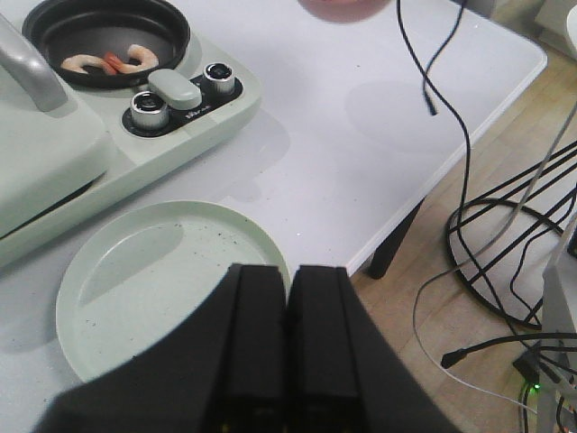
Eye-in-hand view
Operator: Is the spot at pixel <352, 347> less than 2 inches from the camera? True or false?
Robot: False.
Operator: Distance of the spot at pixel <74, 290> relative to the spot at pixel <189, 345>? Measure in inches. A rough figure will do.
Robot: Roughly 13 inches in a straight line.
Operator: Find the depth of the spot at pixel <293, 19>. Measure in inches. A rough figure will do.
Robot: About 27 inches from the camera.
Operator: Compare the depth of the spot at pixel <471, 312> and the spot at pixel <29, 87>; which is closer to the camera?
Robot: The spot at pixel <29, 87> is nearer.
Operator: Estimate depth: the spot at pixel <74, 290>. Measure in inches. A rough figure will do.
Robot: 14 inches, roughly.
